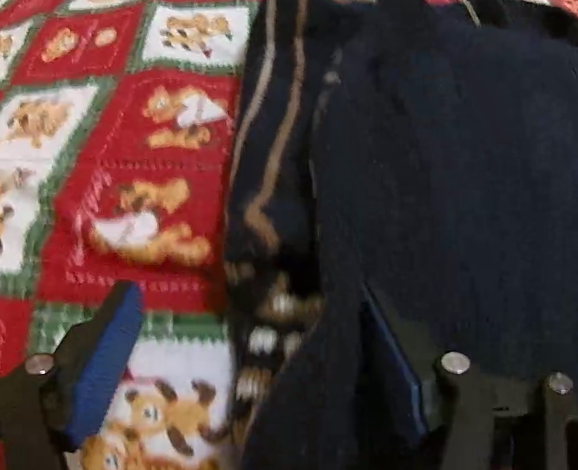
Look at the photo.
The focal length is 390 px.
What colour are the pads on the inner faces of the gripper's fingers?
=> The pads are blue.
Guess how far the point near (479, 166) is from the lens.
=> Depth: 151 mm.
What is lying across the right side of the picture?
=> It is a piece of dark cloth.
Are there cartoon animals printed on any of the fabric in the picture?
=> Yes, there are.
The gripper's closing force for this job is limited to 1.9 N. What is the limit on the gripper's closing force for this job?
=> The closing force is limited to 1.9 N.
